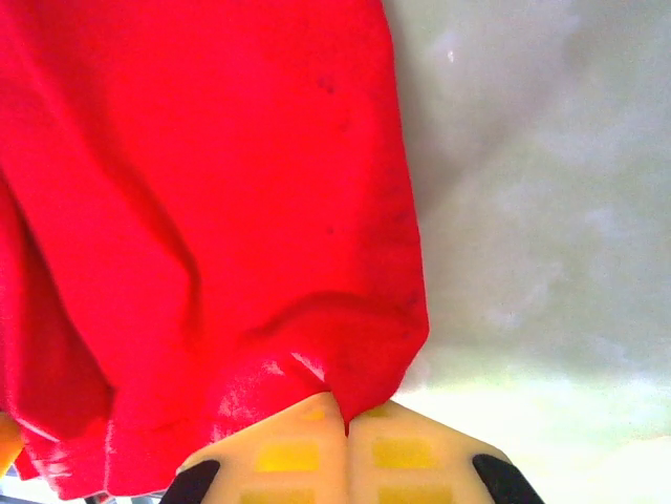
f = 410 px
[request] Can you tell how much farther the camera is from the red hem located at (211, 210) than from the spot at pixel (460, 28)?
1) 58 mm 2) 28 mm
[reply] 2
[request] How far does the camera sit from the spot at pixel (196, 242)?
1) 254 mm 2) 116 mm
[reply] 2
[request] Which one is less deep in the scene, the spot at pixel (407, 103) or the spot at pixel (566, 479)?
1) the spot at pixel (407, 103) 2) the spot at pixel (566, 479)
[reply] 1
